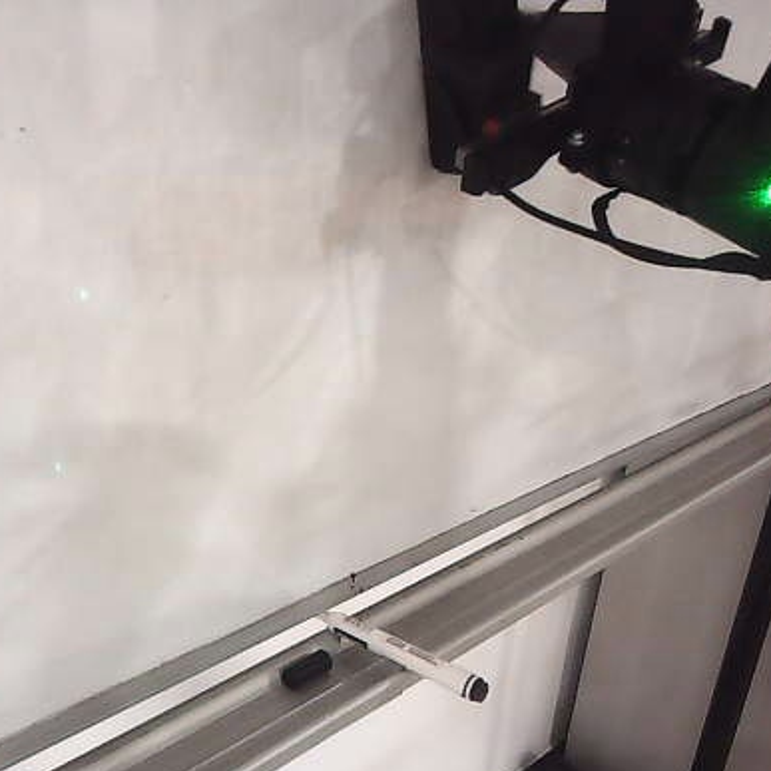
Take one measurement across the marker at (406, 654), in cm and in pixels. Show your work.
Actual size ≈ 11.6 cm
Endpoints: (327, 614), (485, 694)
Size in pixels = √((485 - 327)² + (694 - 614)²) = 177 px
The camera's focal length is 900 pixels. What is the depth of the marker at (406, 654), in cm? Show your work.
Distance from the camera = focal length · actual size / size in pixels = 900 · 11.6 / 177 = 59.0 cm
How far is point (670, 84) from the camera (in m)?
0.39
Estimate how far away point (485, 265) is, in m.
0.59
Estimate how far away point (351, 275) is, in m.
0.51
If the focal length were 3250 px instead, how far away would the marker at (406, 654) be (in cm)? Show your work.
Distance from the camera = focal length · actual size / size in pixels = 3250 · 11.6 / 177 = 213.0 cm
